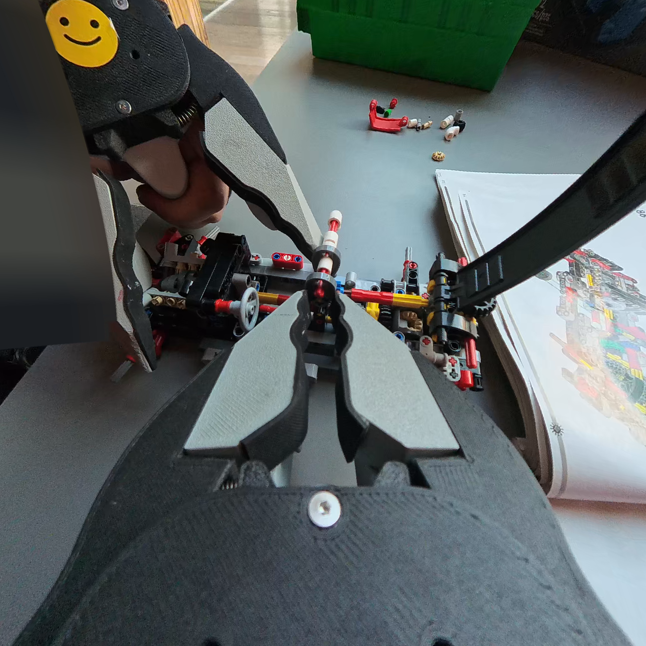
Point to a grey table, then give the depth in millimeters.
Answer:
[367, 181], 272 millimeters

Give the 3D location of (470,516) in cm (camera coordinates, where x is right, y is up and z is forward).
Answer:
(2.7, -3.5, 4.9)

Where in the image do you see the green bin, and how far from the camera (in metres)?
[412,38], 0.347 metres

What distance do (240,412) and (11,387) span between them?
0.279m

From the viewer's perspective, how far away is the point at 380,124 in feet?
1.039

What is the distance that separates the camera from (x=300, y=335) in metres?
0.110

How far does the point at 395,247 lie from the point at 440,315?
113 mm

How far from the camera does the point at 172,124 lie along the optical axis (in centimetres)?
12.6

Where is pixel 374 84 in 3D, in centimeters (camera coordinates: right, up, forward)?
(7.1, 32.7, 37.2)

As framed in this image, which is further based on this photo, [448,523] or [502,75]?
[502,75]

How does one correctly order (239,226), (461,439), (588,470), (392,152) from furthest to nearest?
(392,152) → (239,226) → (588,470) → (461,439)

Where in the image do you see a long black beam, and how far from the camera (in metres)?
(559, 223), 0.089 metres

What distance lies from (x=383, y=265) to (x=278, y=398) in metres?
0.171

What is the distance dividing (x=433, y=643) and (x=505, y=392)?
0.166 metres

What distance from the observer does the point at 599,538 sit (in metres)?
0.132

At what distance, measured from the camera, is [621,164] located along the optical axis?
0.072 meters

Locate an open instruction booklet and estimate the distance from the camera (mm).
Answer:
(559,314), 176 mm

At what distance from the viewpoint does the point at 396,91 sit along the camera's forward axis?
0.364 metres

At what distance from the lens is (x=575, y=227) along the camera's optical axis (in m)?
0.086

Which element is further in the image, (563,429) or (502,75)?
(502,75)

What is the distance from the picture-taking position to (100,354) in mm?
183
